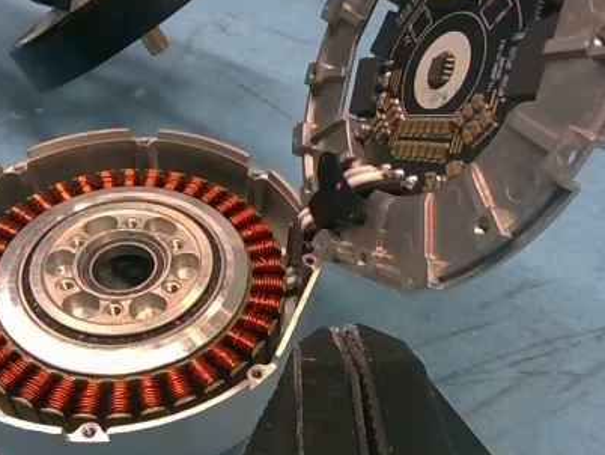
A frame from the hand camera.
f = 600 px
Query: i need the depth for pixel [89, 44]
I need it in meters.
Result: 0.186 m
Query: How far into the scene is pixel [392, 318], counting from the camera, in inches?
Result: 6.8 in
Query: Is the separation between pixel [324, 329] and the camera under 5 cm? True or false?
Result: False
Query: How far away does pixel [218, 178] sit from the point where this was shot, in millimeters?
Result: 172 mm
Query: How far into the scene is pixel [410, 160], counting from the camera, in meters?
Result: 0.131 m
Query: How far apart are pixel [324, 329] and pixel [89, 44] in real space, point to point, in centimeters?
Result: 13.4 cm
